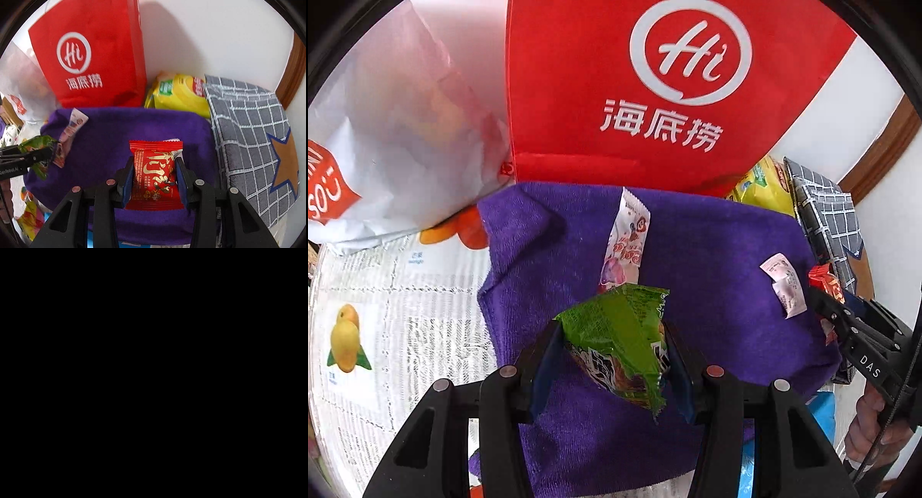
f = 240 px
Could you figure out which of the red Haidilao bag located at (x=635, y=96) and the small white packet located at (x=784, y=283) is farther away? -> The small white packet.
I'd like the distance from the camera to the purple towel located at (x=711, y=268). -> 20.6 cm.
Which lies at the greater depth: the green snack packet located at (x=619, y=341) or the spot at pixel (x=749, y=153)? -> The spot at pixel (x=749, y=153).
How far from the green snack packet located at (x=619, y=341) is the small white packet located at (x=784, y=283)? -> 21.5 cm.
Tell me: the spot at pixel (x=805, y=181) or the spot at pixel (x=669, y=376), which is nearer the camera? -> The spot at pixel (x=669, y=376).
